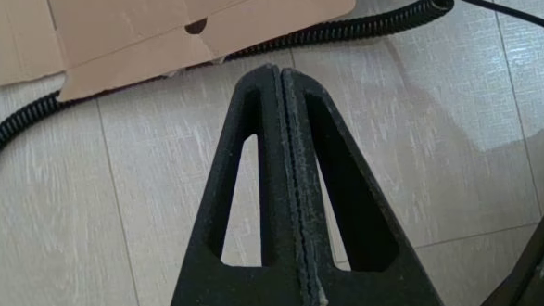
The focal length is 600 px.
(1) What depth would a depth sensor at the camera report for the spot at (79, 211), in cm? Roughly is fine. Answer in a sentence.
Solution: The distance from the camera to the spot at (79, 211) is 65 cm.
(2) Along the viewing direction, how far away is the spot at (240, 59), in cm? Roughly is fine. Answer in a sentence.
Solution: The depth of the spot at (240, 59) is 63 cm.
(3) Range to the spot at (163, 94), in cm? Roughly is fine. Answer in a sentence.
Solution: From the lens, the spot at (163, 94) is about 64 cm away.
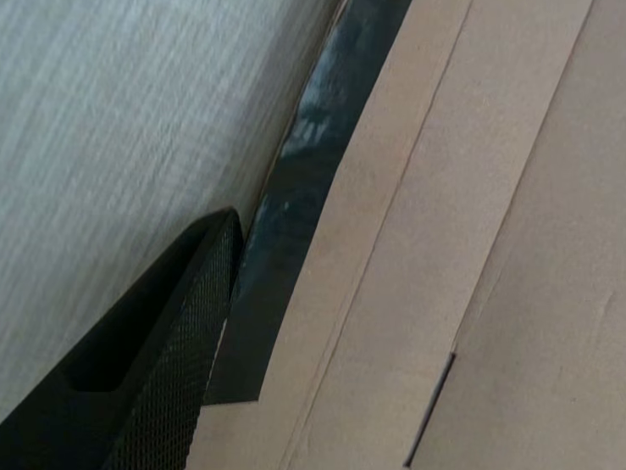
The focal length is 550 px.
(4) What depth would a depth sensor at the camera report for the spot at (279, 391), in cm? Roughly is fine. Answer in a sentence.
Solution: The distance from the camera to the spot at (279, 391) is 17 cm.
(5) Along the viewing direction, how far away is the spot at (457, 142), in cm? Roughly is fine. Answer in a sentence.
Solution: The depth of the spot at (457, 142) is 17 cm.
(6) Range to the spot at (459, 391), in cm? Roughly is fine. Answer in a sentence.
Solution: From the lens, the spot at (459, 391) is about 18 cm away.
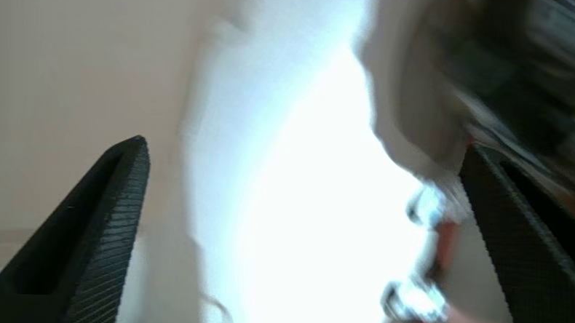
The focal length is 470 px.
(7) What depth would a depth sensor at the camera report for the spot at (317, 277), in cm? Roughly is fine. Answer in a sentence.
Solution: The distance from the camera to the spot at (317, 277) is 97 cm.
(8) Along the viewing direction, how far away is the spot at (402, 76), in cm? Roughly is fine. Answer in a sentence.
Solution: The depth of the spot at (402, 76) is 104 cm.
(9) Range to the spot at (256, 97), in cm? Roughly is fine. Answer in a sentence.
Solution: From the lens, the spot at (256, 97) is about 78 cm away.
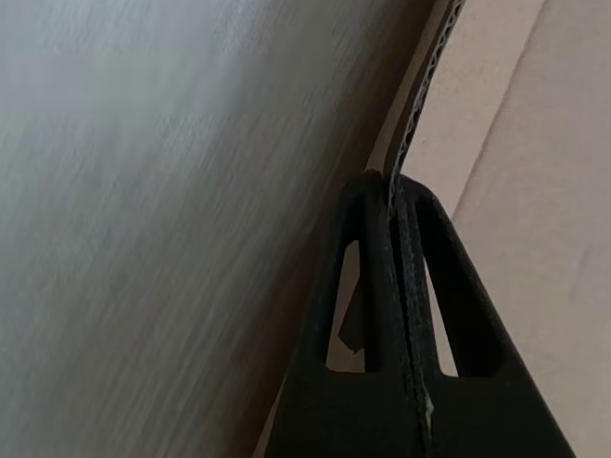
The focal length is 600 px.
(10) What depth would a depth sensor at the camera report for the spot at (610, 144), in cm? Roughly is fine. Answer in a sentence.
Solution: The distance from the camera to the spot at (610, 144) is 19 cm.
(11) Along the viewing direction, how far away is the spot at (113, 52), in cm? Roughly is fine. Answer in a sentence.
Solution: The depth of the spot at (113, 52) is 16 cm.
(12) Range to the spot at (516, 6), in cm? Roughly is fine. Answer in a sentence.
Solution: From the lens, the spot at (516, 6) is about 18 cm away.
